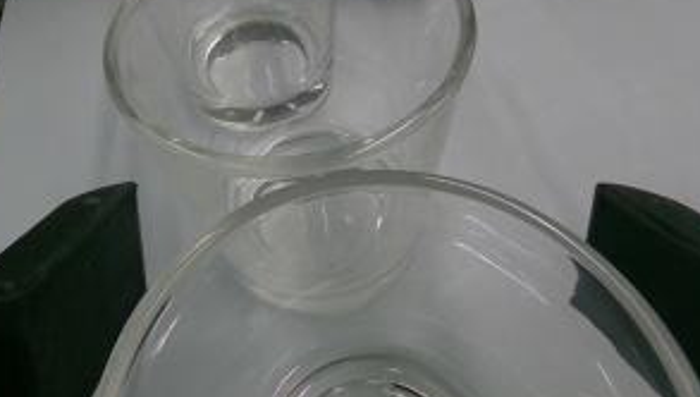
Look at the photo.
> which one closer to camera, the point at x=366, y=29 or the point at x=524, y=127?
Looks like the point at x=524, y=127.
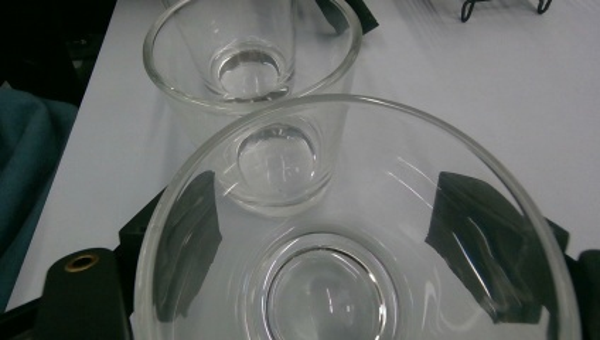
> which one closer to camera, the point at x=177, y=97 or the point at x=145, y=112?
Looks like the point at x=177, y=97.
